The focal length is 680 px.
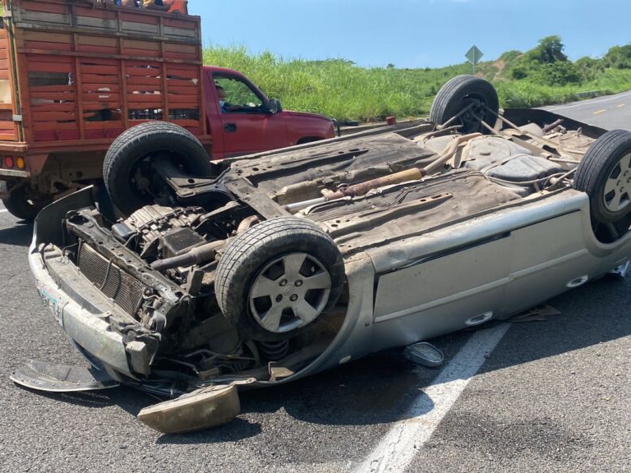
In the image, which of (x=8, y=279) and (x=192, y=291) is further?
(x=8, y=279)

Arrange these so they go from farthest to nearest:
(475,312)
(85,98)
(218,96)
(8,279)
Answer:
1. (218,96)
2. (85,98)
3. (8,279)
4. (475,312)

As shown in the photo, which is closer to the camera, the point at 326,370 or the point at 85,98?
the point at 326,370

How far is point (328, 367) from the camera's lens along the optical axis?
3840 millimetres

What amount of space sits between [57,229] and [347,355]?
2409 mm

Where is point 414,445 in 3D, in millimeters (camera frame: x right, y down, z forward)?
(481, 1014, 3275)

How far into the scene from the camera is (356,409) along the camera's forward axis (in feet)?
12.0

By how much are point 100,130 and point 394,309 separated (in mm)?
4764

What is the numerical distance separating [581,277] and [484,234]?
124 centimetres

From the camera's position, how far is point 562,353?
4.35 m

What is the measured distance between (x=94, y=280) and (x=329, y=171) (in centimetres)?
201

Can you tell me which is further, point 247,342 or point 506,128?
point 506,128

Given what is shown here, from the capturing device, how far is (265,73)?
21.5 metres

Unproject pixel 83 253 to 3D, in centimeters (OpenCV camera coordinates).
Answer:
(-152, 11, 449)

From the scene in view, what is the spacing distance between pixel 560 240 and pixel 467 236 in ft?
2.97

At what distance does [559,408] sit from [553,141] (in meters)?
3.25

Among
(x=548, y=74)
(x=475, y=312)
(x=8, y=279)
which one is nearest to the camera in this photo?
(x=475, y=312)

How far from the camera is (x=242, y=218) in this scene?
15.7 feet

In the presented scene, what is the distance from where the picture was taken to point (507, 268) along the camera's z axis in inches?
174

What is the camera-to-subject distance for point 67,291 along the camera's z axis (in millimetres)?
4050

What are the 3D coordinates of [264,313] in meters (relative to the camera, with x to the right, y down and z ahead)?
(-0.27, 0.41, 3.61)

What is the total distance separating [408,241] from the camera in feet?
13.2

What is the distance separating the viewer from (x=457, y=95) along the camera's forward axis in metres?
6.61
